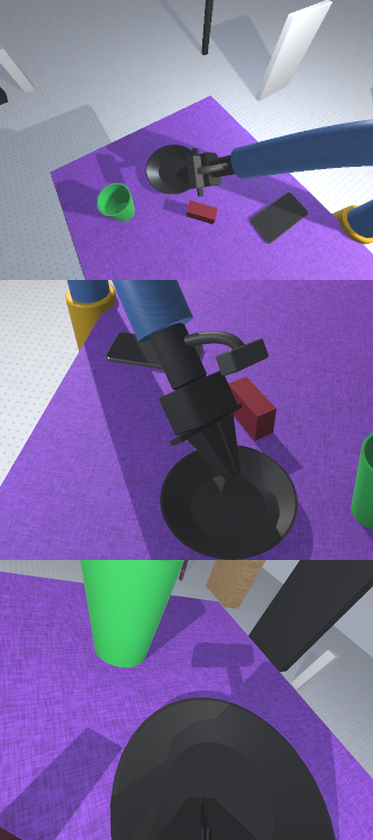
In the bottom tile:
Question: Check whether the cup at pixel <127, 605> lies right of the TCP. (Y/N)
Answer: N.

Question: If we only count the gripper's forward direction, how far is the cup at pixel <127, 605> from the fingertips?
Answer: Roughly 3.3 cm.

